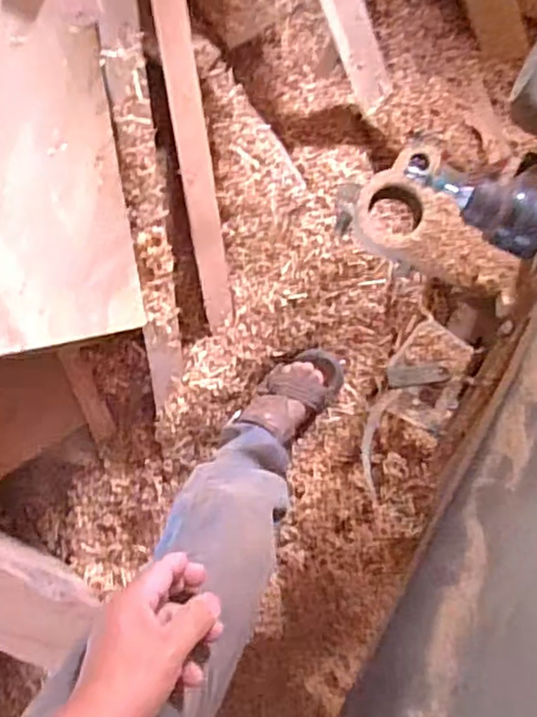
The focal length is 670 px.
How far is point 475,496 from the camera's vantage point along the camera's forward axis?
503 millimetres

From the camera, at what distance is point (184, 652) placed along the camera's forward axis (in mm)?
475

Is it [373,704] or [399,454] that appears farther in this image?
[399,454]

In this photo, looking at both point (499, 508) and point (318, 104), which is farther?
point (318, 104)

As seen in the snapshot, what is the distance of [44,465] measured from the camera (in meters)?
1.160

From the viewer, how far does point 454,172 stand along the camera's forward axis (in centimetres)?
101.6

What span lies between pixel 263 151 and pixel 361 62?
200mm

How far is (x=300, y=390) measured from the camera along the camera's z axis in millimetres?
1056

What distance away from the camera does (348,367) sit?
3.441ft

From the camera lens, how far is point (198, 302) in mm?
1055

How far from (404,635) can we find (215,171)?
2.274ft

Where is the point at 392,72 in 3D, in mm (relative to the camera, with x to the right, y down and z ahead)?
(197, -457, 1046)

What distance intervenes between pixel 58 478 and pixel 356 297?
60.4 centimetres

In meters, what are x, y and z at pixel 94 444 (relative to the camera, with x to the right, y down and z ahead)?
(-0.298, 0.145, 1.137)

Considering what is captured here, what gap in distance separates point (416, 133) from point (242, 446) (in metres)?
0.545

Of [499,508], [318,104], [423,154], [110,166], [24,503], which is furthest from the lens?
[24,503]

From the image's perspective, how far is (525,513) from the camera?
1.647ft

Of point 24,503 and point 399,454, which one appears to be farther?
point 24,503

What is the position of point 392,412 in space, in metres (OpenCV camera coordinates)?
(0.170, 0.072, 0.934)

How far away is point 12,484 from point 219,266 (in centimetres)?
54.9

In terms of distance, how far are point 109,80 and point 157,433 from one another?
1.746ft

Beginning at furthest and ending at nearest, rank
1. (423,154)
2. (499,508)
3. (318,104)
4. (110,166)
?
(318,104)
(110,166)
(423,154)
(499,508)

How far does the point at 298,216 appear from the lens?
995mm
